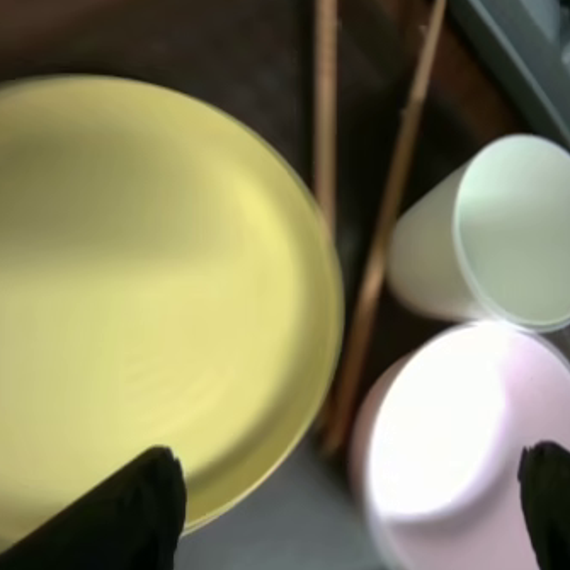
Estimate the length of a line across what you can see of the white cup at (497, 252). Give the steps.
Physical size ~ 7.5 cm
Opposite edges: (489, 318), (513, 135)
Apparent size = sqrt((513 - 489)**2 + (318 - 135)**2) = 185 px
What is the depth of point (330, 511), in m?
0.259
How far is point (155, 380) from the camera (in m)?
0.237
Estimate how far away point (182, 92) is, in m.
0.260
